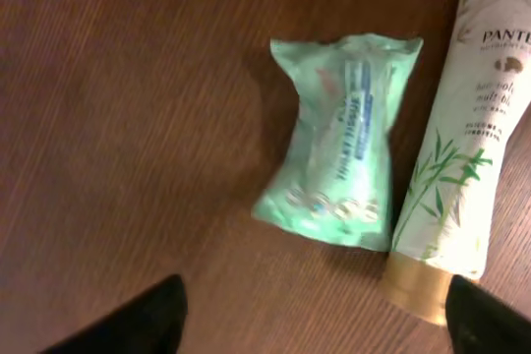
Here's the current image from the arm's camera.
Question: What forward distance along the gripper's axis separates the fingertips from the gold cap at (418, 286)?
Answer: I'd say 5.1 cm.

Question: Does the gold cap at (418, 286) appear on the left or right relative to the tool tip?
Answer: Right, no doubt.

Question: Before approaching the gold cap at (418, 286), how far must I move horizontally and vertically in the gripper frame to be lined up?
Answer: Move 5.4 cm to the right and 4.6 cm down.

